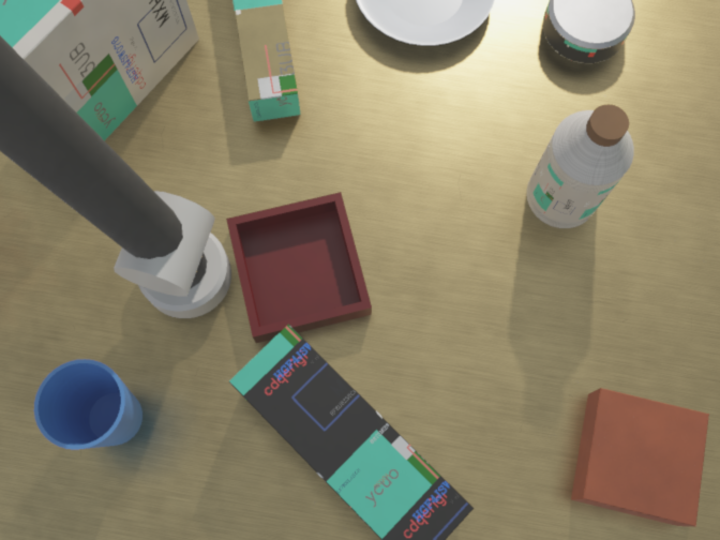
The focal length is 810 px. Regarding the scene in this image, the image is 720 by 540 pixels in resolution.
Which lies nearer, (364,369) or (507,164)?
(364,369)

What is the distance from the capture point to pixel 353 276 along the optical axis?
73.4 cm

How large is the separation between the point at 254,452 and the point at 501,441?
0.213 meters

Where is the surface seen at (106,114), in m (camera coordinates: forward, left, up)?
(0.748, 0.233, 0.143)

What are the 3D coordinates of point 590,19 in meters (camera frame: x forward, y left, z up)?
(0.776, -0.223, 0.241)

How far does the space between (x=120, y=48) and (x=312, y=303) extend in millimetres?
277

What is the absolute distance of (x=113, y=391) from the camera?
0.697m

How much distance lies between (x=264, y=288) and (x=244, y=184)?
0.343 feet

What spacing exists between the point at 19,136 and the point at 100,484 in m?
0.351

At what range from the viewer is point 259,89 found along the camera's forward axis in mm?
744

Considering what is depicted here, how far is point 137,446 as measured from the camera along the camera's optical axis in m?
0.692

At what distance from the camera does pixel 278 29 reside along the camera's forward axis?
76.2 centimetres

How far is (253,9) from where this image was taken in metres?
0.768

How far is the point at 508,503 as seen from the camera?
26.80 inches

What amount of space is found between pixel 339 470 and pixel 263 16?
1.400 ft

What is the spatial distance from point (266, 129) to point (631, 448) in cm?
43.7

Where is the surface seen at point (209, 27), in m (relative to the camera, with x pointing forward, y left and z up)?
(0.810, 0.150, 0.242)

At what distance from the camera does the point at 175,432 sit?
27.40 inches

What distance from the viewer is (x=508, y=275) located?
0.738 metres
